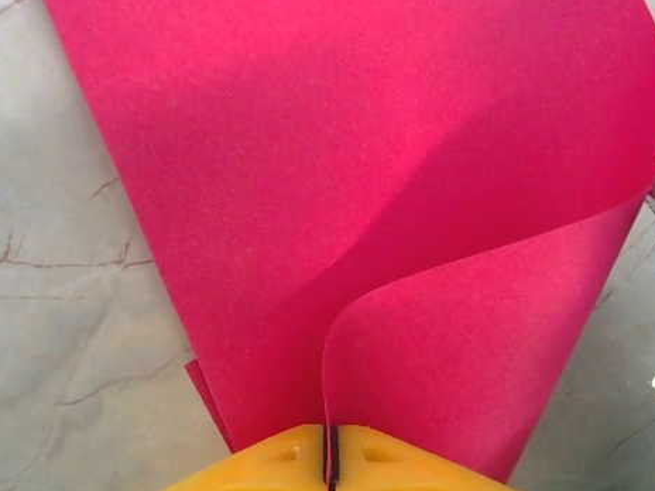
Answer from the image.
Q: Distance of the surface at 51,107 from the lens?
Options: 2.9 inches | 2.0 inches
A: 2.9 inches
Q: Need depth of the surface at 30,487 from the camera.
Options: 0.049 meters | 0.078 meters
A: 0.078 meters
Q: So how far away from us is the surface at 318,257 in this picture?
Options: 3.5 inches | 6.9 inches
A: 3.5 inches
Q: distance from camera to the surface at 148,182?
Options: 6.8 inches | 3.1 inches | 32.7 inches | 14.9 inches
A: 3.1 inches
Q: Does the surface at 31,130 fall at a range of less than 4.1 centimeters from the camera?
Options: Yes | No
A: No
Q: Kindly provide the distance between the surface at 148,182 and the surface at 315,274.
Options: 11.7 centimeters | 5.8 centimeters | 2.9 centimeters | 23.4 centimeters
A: 2.9 centimeters
